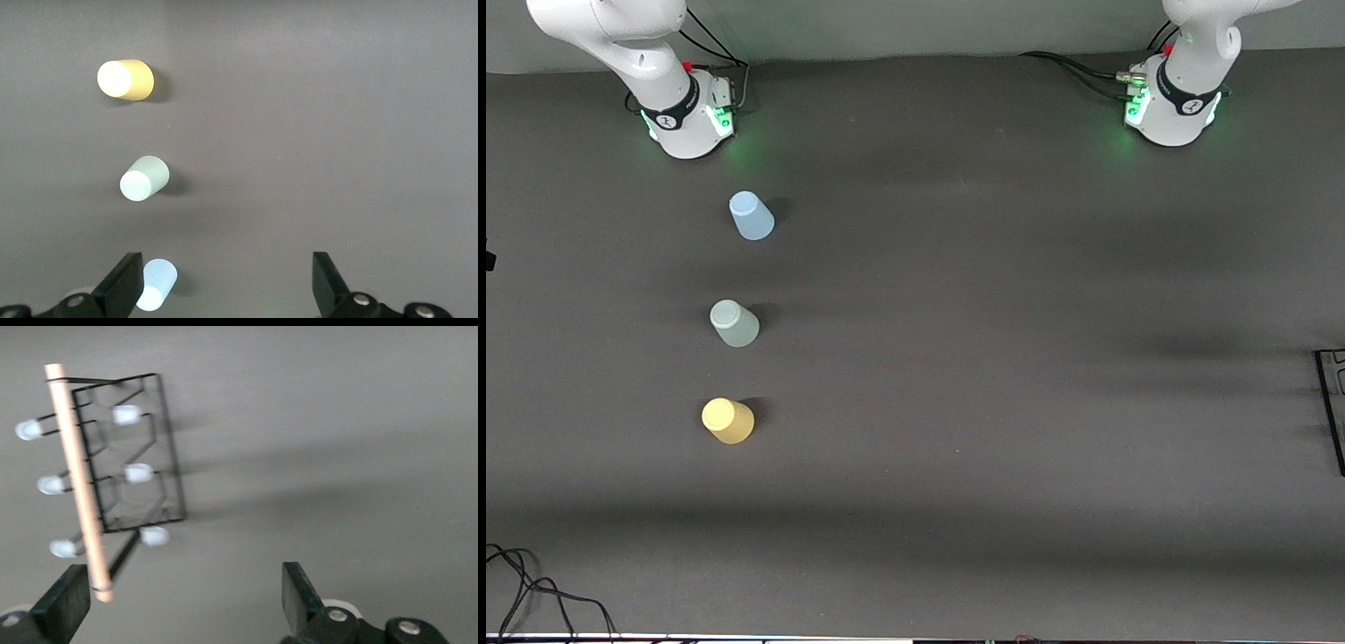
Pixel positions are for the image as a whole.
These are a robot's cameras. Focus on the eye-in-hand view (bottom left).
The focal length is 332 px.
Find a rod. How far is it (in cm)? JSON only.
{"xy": [78, 474], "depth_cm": 32.8}
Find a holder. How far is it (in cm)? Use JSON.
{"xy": [175, 475], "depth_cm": 50.3}
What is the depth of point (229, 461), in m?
0.493
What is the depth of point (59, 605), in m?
0.121
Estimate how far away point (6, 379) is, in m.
0.494
